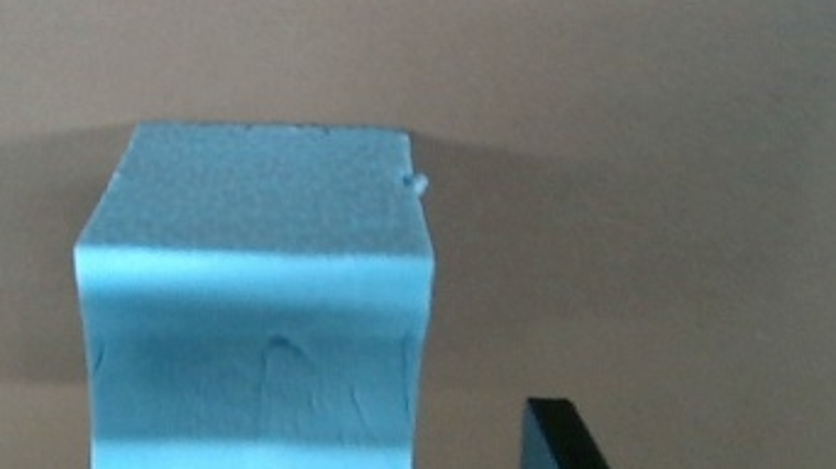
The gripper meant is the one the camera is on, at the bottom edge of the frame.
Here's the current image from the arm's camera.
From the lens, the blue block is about 15.0 cm away.
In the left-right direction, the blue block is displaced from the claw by 0.2 cm to the right.
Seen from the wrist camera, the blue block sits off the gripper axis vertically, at 2.5 cm up.
